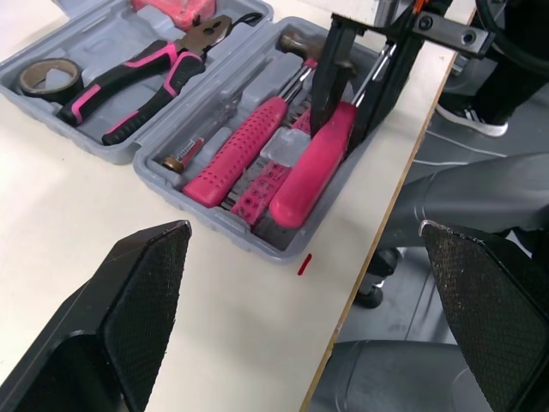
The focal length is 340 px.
Q1. From where this photo was taken, how far away is the spot at pixel (300, 373)?
A1. around 0.187 m

Q2. Straight-line distance, the spot at pixel (72, 165) to the pliers @ (165, 94)?
A2. around 0.082 m

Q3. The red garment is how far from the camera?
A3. no red garment in this image

